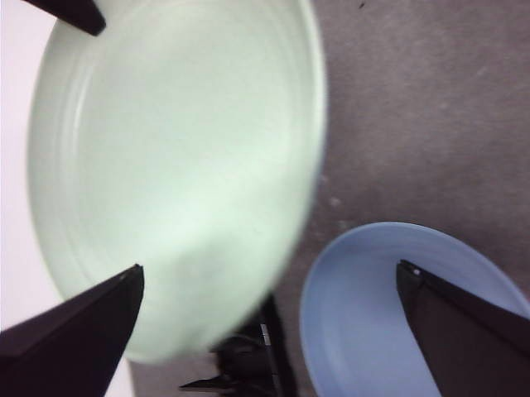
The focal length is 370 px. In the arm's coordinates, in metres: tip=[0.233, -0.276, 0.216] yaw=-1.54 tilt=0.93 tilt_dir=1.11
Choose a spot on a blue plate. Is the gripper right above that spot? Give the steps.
Blue plate: at (361, 351)
Spot straight below the gripper: (492, 242)
Offset right in the picture ~ -0.106 m
Offset up in the picture ~ -0.102 m
Picture right, in the arm's axes = (cos(yaw), sin(yaw)) = (cos(-1.54), sin(-1.54)) = (0.031, -1.000)
Picture up, in the arm's axes = (-sin(yaw), cos(yaw)) = (1.000, 0.031)
Move = offset right * picture right + offset up * picture up = -0.106 * (0.031, -1.000) + (-0.102) * (1.000, 0.031) = (-0.105, 0.103) m
New position = tip + move = (0.233, -0.276) + (-0.105, 0.103) = (0.128, -0.173) m
Distance to move = sqrt((-0.105)**2 + 0.103**2) = 0.147 m
Lined up (within 0.02 m)? 0.147 >= 0.02, so no
